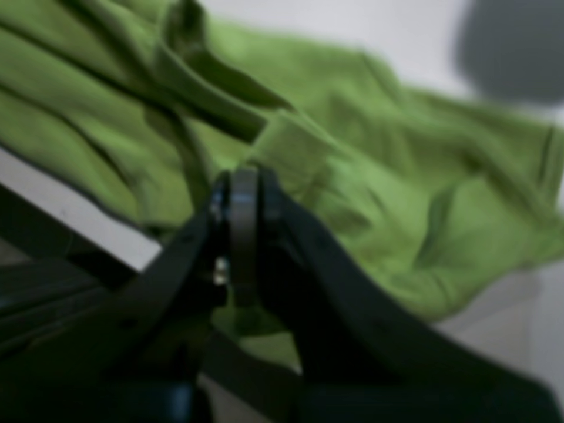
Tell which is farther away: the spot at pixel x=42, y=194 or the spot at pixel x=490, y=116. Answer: the spot at pixel x=42, y=194
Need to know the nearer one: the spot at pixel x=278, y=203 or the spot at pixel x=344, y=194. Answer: the spot at pixel x=278, y=203
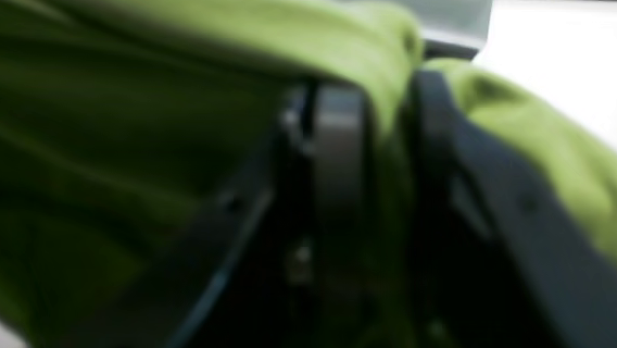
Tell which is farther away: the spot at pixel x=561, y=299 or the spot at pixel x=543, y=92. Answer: the spot at pixel x=543, y=92
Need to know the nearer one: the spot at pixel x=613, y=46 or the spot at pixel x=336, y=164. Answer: the spot at pixel x=336, y=164
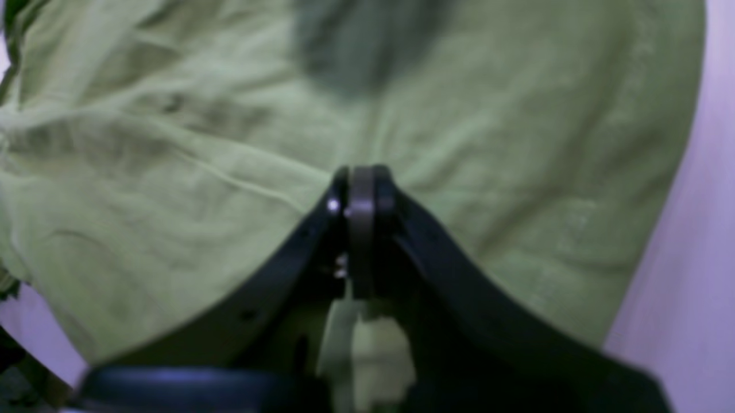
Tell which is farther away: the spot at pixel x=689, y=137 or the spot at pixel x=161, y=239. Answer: the spot at pixel x=161, y=239
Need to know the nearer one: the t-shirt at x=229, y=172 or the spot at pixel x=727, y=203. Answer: the spot at pixel x=727, y=203
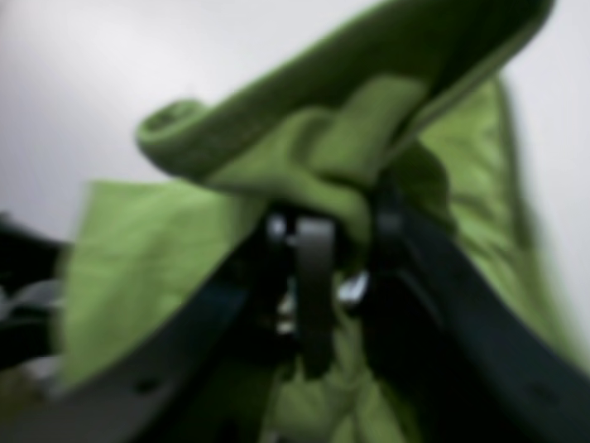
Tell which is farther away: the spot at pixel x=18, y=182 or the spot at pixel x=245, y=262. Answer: the spot at pixel x=18, y=182
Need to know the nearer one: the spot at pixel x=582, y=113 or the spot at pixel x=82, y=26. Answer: the spot at pixel x=582, y=113
